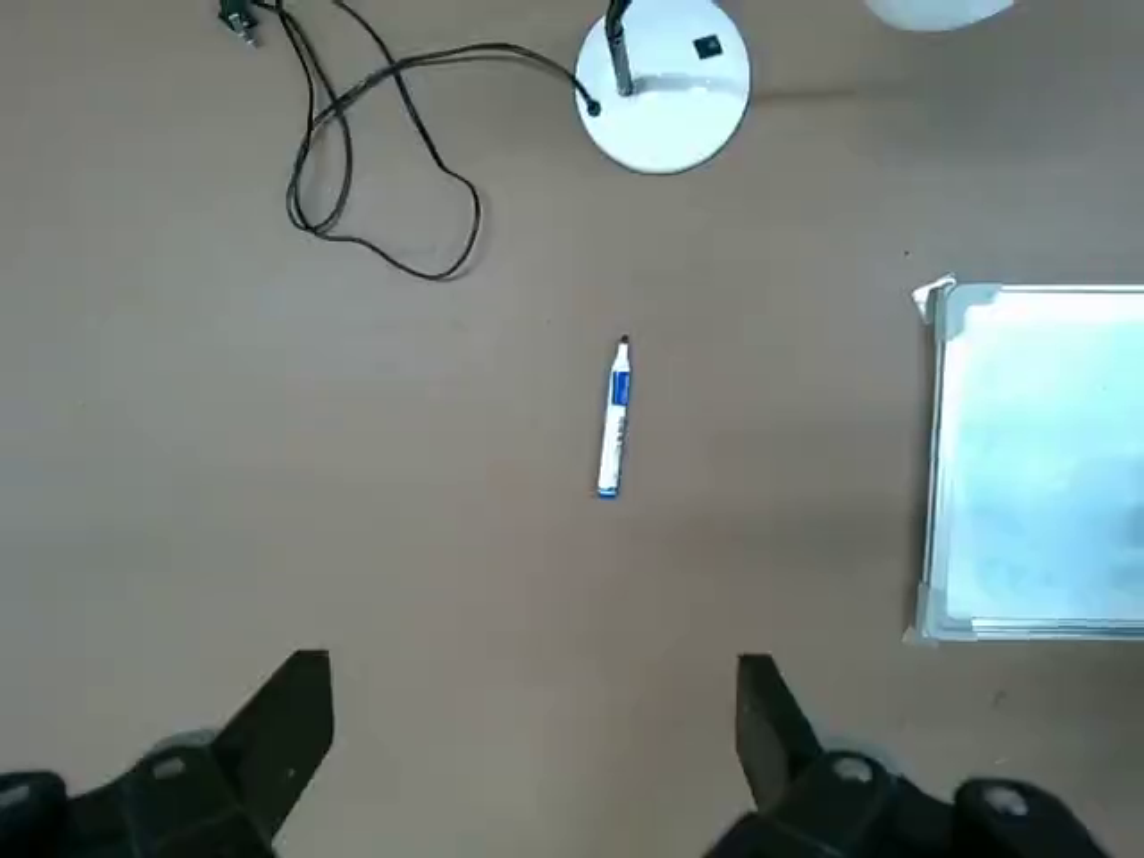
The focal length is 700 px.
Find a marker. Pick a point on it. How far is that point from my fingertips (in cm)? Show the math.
Where the fingertips would meet: pixel (538, 663), depth ≈ 15.6 cm
Marker: pixel (621, 367), depth ≈ 57.9 cm
Forward = object depth − fingertip depth = 57.9 − 15.6 = 42.3 cm
Right of the fingertips ≈ 4.7 cm
Down from the fingertips ≈ -11.0 cm
Distance = √(forward² + right² + down²) = √(42.3² + 4.7² + (-11.0)²) = 44.0 cm
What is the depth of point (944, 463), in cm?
57.2
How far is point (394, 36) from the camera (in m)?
0.569
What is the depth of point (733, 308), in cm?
57.7
